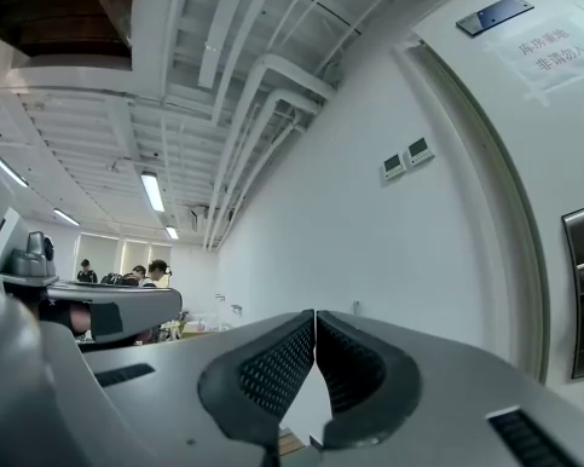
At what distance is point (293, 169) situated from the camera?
1451mm

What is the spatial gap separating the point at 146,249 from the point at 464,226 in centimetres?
681.6

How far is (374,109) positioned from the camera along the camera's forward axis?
718 millimetres

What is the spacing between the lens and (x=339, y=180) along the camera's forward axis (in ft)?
3.018

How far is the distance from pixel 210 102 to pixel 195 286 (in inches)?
210.42

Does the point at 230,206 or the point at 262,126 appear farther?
the point at 230,206

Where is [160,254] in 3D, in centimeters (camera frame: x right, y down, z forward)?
(-407.3, 69.8, 511.6)

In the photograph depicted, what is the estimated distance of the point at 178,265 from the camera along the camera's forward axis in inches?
206.42

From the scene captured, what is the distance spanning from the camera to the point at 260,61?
0.814 metres

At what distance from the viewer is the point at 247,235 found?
8.289 feet

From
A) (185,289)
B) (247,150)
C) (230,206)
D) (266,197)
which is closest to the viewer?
(247,150)

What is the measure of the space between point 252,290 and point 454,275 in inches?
77.73

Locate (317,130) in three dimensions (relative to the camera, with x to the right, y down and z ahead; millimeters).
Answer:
(170, -740, 1177)

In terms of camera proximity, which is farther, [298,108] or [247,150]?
[247,150]

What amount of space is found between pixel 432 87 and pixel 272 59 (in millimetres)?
884

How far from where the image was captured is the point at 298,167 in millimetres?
1380

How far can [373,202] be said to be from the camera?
0.708m

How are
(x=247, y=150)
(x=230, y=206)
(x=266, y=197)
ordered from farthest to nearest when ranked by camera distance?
(x=230, y=206)
(x=266, y=197)
(x=247, y=150)

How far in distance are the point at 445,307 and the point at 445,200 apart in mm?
330

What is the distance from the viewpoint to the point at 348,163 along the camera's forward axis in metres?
0.863

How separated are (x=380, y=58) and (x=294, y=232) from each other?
1.222 metres

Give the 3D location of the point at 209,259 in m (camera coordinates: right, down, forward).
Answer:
(-2.606, 0.838, 5.629)

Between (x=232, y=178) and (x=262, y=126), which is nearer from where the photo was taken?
(x=262, y=126)
